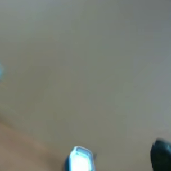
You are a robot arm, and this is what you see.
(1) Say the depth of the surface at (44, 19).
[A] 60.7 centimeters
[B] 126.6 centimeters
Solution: A
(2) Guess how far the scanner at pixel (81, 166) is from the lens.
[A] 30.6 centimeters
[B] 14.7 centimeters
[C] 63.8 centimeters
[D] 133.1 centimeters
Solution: C
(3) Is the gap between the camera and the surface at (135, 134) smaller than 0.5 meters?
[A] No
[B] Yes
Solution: A
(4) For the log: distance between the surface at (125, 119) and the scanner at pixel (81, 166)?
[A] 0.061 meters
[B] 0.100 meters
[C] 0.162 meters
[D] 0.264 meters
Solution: D
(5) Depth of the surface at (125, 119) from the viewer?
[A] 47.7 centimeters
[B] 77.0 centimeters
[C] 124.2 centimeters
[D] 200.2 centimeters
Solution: B
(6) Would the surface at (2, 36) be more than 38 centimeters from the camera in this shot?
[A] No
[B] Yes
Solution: B
